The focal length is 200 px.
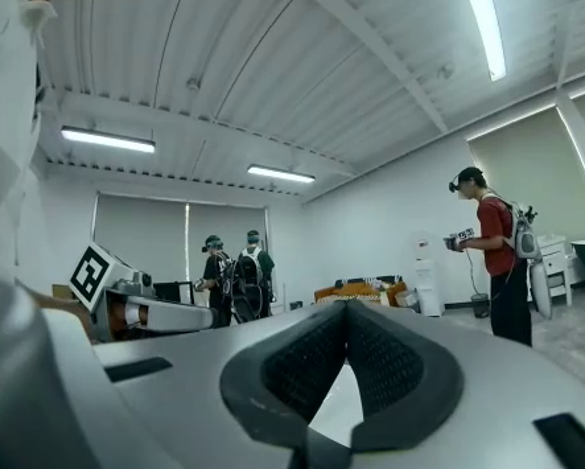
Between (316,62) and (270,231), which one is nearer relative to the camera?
(316,62)

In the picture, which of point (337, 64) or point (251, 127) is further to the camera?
point (251, 127)

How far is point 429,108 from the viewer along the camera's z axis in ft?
5.70

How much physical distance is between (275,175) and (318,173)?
4.576ft

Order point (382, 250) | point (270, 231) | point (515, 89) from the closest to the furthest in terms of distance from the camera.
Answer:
1. point (515, 89)
2. point (382, 250)
3. point (270, 231)

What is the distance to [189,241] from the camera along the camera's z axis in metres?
3.96

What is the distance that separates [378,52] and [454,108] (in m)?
1.73

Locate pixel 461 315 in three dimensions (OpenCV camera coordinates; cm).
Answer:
(222.7, 123.2, 206.9)

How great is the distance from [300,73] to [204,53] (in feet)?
2.95

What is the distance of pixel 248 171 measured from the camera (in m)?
2.81

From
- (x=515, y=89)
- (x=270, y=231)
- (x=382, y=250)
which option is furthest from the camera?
(x=270, y=231)

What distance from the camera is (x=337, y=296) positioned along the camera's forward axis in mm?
3785

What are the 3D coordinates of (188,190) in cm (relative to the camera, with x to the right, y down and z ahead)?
(-208.4, -79.4, 385.6)

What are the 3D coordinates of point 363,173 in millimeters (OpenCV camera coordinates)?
(1398, -1211, 3666)

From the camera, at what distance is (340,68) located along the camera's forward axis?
1470mm

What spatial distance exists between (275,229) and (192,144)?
263.3 centimetres

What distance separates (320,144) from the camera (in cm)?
287.8

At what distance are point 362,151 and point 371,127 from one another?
703 mm

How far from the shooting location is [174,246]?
12.499 ft

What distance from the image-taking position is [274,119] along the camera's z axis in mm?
2260

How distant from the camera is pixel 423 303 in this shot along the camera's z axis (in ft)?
8.27

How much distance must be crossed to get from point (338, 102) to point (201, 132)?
171.5 cm

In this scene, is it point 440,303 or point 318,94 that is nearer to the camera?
point 318,94
